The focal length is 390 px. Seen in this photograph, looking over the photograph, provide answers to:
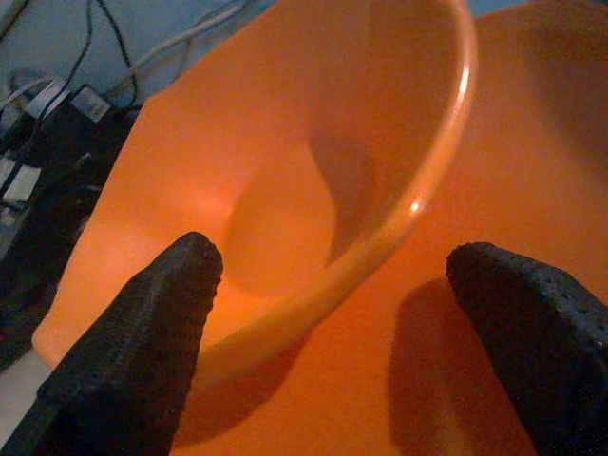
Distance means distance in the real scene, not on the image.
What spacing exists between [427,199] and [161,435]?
6.8cm

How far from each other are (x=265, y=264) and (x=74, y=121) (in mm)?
400

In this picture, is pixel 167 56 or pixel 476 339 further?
pixel 167 56

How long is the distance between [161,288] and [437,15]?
89 millimetres

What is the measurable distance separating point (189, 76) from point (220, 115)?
0.028 m

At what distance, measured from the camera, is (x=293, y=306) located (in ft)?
0.260

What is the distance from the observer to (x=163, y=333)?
69 mm

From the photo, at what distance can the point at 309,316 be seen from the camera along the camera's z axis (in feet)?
0.253

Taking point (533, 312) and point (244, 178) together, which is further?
point (244, 178)

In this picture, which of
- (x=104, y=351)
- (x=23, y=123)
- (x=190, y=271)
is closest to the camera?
(x=104, y=351)

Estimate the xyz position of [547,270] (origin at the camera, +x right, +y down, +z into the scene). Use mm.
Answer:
(46, 7, 73)

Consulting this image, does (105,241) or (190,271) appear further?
(105,241)

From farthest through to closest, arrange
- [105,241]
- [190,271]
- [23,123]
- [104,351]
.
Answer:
[23,123] → [105,241] → [190,271] → [104,351]

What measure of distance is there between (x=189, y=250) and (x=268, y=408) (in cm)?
4.9

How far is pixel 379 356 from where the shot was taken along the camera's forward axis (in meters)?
0.100

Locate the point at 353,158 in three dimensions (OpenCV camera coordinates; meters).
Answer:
(0.019, -0.030, 0.155)

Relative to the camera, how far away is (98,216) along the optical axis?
199 millimetres

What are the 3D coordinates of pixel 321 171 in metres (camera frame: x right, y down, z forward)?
(0.006, -0.026, 0.167)

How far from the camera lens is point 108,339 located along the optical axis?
2.47 inches

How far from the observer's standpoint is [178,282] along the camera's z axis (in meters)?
0.076

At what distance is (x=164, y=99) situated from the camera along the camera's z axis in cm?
20.8

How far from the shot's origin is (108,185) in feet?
0.669
